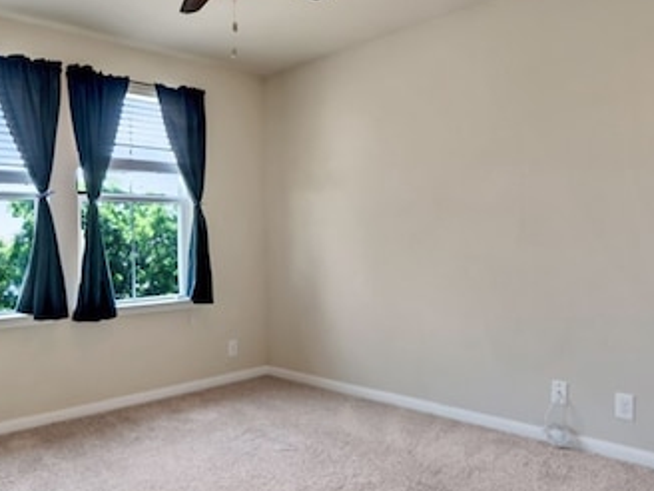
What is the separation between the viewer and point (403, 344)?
4022 mm

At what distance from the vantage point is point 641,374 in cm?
311

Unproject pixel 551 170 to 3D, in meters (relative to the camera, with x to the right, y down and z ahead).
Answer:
(1.18, -0.40, 3.37)

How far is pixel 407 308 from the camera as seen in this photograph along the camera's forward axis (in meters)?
4.00

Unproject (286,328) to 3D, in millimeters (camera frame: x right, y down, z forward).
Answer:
(-348, 663, 4765)

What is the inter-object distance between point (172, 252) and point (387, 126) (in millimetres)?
1804

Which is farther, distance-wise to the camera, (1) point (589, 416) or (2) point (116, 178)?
(2) point (116, 178)

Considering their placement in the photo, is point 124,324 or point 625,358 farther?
point 124,324

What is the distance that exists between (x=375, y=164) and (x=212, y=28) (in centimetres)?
140

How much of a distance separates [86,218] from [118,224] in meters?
0.34

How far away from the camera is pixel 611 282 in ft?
10.5

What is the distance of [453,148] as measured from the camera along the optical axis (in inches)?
148

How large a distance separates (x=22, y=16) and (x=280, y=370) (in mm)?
3118

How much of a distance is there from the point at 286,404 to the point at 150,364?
99 cm

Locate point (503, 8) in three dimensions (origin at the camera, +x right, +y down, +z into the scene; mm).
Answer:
(970, -1330, 3496)

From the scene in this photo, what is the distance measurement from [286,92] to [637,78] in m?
2.47

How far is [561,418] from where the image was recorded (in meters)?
3.36

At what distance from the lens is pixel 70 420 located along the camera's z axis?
3.58 m

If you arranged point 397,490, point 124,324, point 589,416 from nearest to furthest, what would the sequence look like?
point 397,490, point 589,416, point 124,324

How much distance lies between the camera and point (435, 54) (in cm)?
380

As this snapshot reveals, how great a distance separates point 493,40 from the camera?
11.6ft

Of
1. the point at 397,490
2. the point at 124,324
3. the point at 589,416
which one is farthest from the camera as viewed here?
the point at 124,324

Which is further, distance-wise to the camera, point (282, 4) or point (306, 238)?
point (306, 238)
